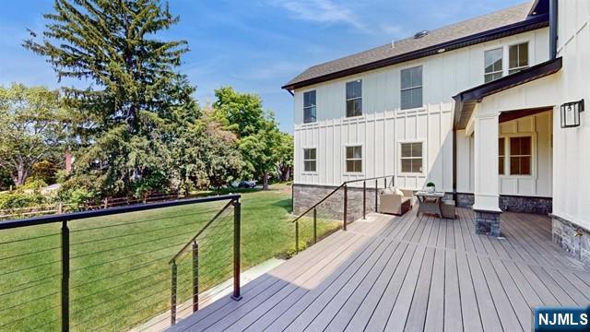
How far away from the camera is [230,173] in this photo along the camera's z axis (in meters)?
20.0

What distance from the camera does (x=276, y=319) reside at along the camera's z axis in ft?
7.22

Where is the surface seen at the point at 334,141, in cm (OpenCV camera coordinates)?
(175, -109, 1111)

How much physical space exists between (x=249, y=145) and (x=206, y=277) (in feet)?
56.3

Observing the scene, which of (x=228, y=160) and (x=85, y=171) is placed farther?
(x=228, y=160)

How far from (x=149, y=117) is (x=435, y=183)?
15.7 metres

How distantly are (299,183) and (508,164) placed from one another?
8007 millimetres

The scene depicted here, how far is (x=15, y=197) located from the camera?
11.9m

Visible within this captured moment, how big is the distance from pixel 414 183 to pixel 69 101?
17.9m

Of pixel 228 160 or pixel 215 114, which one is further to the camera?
pixel 215 114

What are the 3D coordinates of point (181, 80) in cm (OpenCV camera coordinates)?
(-786, -589, 1720)

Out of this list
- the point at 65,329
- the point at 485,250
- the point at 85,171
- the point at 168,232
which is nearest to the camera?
the point at 65,329

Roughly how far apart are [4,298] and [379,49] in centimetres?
1398

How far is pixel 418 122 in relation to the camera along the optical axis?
28.9 ft

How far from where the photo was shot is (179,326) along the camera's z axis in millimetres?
2062

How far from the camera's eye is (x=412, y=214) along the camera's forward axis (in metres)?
6.73

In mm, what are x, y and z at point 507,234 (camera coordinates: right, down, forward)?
(4040, 1306, 4738)

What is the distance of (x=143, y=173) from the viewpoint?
51.1ft

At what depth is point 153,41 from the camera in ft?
52.5

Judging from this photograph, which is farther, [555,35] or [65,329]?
[555,35]

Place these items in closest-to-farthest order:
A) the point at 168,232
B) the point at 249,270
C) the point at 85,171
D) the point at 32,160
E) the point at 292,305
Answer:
the point at 292,305 < the point at 249,270 < the point at 168,232 < the point at 85,171 < the point at 32,160

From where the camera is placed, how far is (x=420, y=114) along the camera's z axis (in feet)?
28.7

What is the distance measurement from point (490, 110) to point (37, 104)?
975 inches
